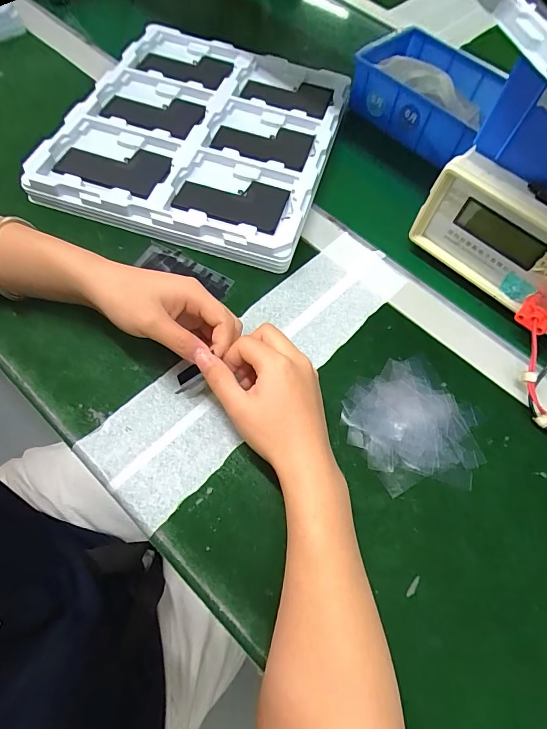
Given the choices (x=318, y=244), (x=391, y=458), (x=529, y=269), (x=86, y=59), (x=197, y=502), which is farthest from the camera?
(x=86, y=59)

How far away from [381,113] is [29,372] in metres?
0.521

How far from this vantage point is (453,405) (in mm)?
351

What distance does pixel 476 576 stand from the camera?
29.0cm

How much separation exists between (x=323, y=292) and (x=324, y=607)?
0.903 ft

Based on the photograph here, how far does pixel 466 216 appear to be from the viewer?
1.230ft

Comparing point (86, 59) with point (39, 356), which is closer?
point (39, 356)

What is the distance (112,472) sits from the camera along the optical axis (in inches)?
11.62

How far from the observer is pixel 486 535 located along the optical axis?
0.994 feet

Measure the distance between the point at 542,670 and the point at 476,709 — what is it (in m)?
0.057

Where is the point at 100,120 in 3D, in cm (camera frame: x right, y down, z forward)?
(-19.1, -26.9, 42.8)

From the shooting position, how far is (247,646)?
256 mm

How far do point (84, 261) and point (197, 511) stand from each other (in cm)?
20.5

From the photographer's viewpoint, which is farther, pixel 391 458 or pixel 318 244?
pixel 318 244

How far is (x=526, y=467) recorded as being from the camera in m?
0.331

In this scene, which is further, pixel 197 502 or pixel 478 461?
pixel 478 461

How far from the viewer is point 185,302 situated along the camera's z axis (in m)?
0.286

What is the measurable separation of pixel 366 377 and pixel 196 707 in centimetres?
39.1

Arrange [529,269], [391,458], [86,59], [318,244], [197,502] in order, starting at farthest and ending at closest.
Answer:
[86,59]
[318,244]
[529,269]
[391,458]
[197,502]

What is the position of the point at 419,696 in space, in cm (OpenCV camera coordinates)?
(9.5, 21.6, 25.2)

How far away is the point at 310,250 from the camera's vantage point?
421mm

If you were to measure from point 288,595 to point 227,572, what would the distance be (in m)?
0.060

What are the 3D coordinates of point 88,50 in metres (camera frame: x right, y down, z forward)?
(-0.245, -0.415, 0.513)
